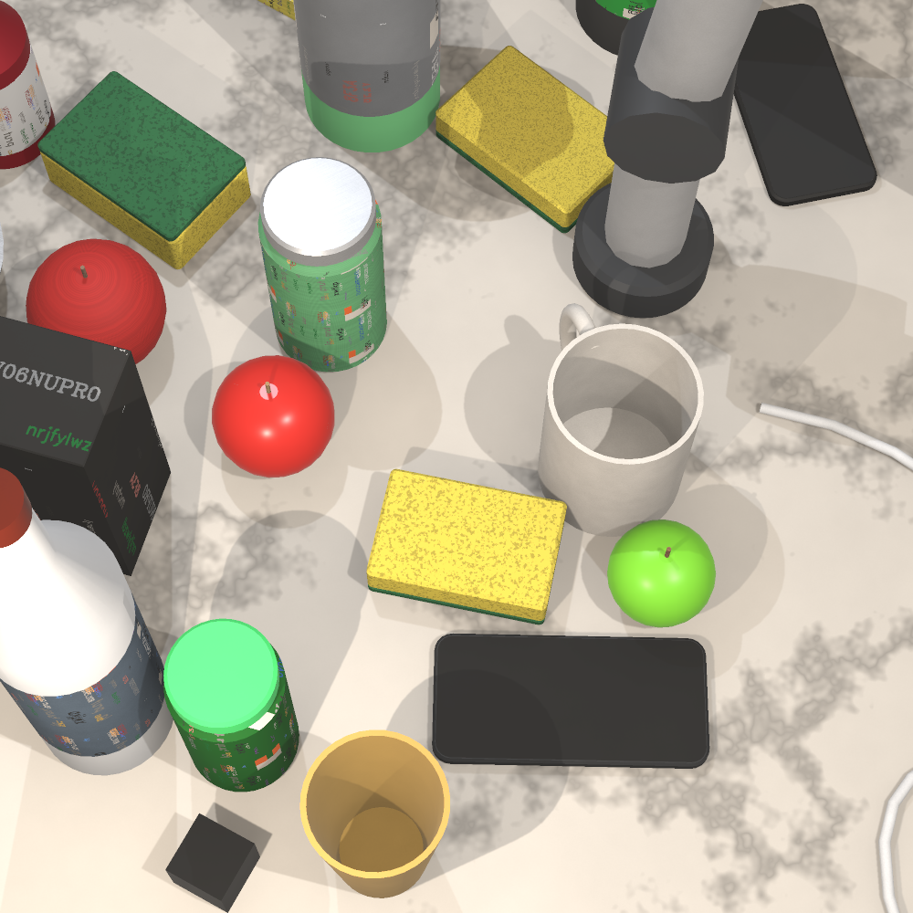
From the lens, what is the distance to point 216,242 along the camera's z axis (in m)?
1.16

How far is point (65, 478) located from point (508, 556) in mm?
253

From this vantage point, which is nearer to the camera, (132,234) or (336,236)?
(336,236)

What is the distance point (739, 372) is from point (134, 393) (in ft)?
1.22

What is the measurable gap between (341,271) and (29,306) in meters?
0.20

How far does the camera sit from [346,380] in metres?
1.12

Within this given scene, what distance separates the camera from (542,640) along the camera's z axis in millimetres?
1043

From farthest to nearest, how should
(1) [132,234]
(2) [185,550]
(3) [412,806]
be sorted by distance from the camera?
(1) [132,234] → (2) [185,550] → (3) [412,806]

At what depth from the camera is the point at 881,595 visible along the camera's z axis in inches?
41.93

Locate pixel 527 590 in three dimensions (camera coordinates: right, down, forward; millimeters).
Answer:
(40, 75, 1034)

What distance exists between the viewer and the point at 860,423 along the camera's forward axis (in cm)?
111.0

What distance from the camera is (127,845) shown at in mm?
1002

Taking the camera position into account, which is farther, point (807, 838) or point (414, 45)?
point (414, 45)

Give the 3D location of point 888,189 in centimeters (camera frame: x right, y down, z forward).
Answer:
(27.5, -17.0, 117.7)

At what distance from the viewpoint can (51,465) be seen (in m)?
0.93

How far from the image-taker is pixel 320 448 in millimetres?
1061

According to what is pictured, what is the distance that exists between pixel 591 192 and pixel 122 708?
0.44 metres
